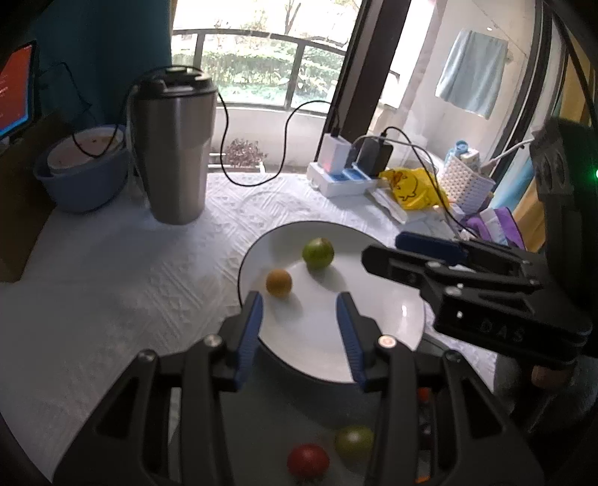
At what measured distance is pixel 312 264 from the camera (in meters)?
0.22

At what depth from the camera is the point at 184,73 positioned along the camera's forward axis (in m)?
0.16

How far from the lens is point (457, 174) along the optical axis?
0.38 metres

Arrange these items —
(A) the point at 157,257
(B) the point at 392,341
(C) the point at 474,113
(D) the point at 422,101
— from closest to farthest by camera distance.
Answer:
(B) the point at 392,341 < (A) the point at 157,257 < (C) the point at 474,113 < (D) the point at 422,101

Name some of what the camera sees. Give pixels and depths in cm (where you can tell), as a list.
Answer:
- steel tumbler (174, 149): 18.1 cm
- blue bowl (82, 175)
- red fruit (308, 460)
- small orange-brown fruit (279, 283): 19.0 cm
- green fruit (318, 253): 22.1 cm
- white plate (384, 327)

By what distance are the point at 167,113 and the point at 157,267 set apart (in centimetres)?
14.7

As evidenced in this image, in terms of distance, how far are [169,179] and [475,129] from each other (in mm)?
1805

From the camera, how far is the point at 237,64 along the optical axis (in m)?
1.32

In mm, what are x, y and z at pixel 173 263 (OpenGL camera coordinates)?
(-125, -23, -207)

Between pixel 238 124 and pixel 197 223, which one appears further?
pixel 238 124

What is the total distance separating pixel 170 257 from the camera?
211mm

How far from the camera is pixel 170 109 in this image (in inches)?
5.90

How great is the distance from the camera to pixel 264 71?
1430mm

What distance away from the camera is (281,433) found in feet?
0.40

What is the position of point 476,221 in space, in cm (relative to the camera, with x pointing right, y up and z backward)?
(35.3, 3.8, -34.9)

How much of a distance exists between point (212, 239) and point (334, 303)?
0.481 feet

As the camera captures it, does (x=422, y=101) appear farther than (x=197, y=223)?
Yes

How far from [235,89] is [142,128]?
1.76m
